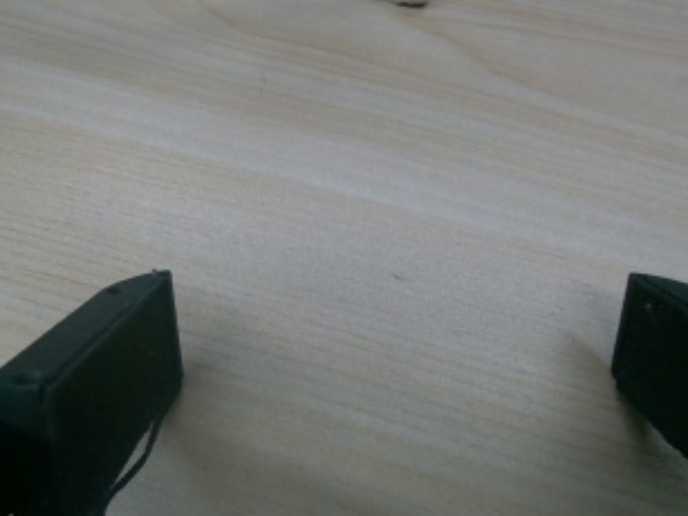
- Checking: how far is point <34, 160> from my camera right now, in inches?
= 5.0
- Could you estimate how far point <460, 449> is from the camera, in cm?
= 9.2
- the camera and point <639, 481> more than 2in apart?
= Yes.
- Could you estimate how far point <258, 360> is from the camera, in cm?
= 10.1
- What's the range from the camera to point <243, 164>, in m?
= 0.125
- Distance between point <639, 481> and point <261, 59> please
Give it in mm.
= 138
